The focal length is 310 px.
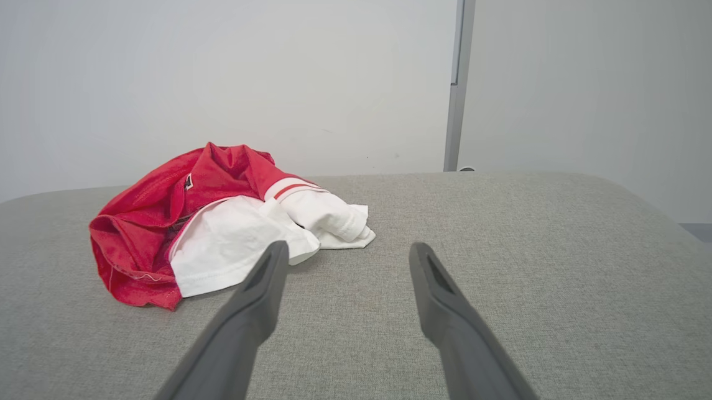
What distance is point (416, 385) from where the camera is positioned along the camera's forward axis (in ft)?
0.641

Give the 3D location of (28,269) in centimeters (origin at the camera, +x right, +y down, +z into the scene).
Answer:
(-35.7, 7.6, 30.9)

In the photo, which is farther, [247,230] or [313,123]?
[313,123]

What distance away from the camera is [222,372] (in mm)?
63

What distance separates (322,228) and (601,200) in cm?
34.3

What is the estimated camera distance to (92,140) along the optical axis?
658mm

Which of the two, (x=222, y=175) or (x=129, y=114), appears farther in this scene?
(x=129, y=114)

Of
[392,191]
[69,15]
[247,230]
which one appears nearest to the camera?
[247,230]

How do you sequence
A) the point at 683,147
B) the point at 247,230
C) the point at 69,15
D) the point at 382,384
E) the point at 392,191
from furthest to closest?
1. the point at 683,147
2. the point at 69,15
3. the point at 392,191
4. the point at 247,230
5. the point at 382,384

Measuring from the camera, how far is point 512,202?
1.238 ft

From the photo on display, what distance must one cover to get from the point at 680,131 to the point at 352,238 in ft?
2.632

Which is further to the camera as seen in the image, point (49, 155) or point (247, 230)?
point (49, 155)

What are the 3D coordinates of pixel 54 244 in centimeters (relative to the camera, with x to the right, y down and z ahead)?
(-36.6, 5.4, 34.8)

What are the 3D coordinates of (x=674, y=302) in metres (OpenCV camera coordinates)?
(0.251, 0.081, 0.239)

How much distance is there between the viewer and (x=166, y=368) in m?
0.210

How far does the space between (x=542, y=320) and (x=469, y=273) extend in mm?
63

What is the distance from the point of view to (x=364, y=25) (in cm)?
55.8

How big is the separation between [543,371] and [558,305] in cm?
6.3

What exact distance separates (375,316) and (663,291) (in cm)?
23.7

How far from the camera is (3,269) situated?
1.024ft

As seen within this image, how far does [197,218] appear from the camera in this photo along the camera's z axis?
27.3cm

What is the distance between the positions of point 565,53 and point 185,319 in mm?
735

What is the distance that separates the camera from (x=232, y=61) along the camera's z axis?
0.585 meters
